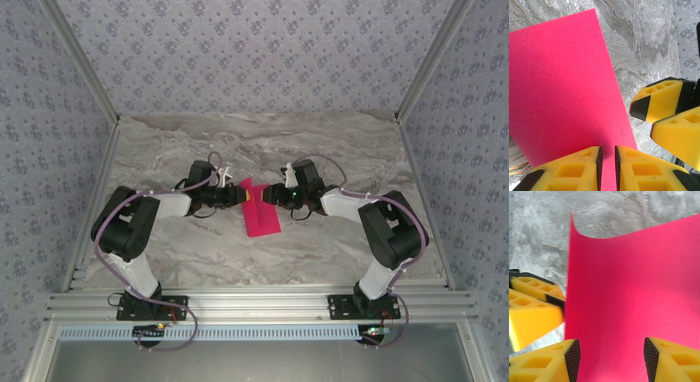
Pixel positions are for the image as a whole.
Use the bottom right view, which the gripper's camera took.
Does the surface at column 561, row 374 appear deeper in the image than the paper seen at column 637, row 282? Yes or no?
No
Does the surface at column 617, row 284 appear deeper in the image than the surface at column 570, row 348? Yes or no?
Yes
Does the surface at column 616, row 240 appear deeper in the image than the surface at column 528, row 337? Yes or no?
Yes
How far does the surface at column 620, row 337 lie from the point of view of this shot (millimeters)?
161 mm
What's the distance to the surface at column 609, row 287 from the camera position (millimeters)?
174 mm
Measure how far the surface at column 620, row 337 and the paper seen at column 637, row 282 are from each other. (in millimeters)
60 mm
